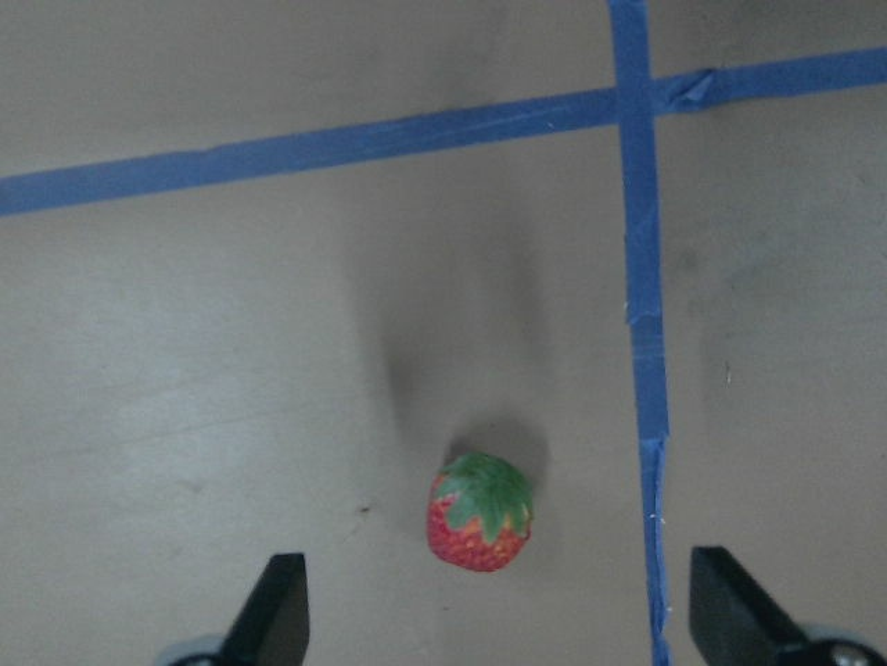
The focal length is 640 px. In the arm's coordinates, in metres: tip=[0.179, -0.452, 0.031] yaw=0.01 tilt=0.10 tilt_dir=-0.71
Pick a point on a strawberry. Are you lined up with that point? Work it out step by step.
Strawberry: pixel (481, 502)
Spot straight below the gripper: (487, 540)
Error right in the image ≈ -0.001 m
Error up in the image ≈ 0.009 m
Image right, in the arm's axes = (cos(yaw), sin(yaw)) = (cos(0.01), sin(0.01)) = (1.000, 0.010)
Image up, in the arm's axes = (-sin(yaw), cos(yaw)) = (-0.010, 1.000)
Move = error right × image right + error up × image up = -0.001 × (1.000, 0.010) + 0.009 × (-0.010, 1.000) = (-0.001, 0.009) m
Target = tip + move = (0.179, -0.452) + (-0.001, 0.009) = (0.178, -0.443) m
Length of the move = √((-0.001)² + 0.009²) = 0.009 m
Lined up (within 0.02 m)? 0.009 < 0.02, so yes
